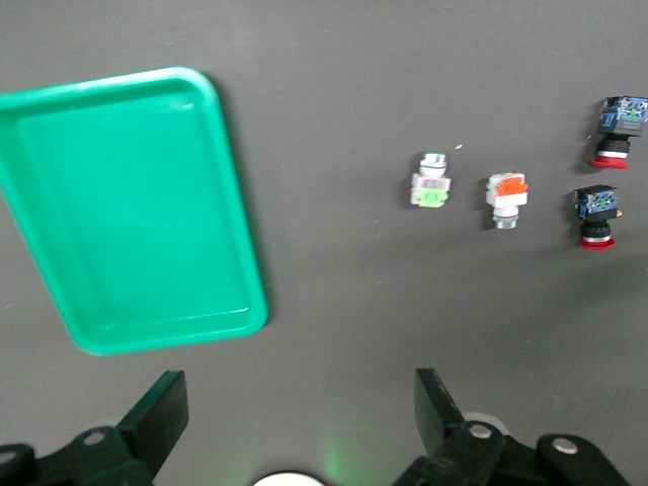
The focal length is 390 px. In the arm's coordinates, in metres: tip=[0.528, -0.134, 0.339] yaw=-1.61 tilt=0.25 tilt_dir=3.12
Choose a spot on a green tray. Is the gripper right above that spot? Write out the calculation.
Green tray: at (117, 177)
Where the gripper would land: (316, 206)
Error right in the picture ≈ -0.236 m
Error up in the picture ≈ 0.042 m
Picture right, in the arm's axes = (cos(yaw), sin(yaw)) = (cos(-1.61), sin(-1.61)) = (-0.039, -0.999)
Picture up, in the arm's axes = (-sin(yaw), cos(yaw)) = (0.999, -0.039)
Move = error right · picture right + error up · picture up = -0.236 · (-0.039, -0.999) + 0.042 · (0.999, -0.039) = (0.051, 0.234) m
Target = tip + move = (0.528, -0.134) + (0.051, 0.234) = (0.579, 0.100) m
Distance to move = √(0.051² + 0.234²) = 0.239 m
Lined up (within 0.02 m)? 0.239 ≥ 0.02, so no
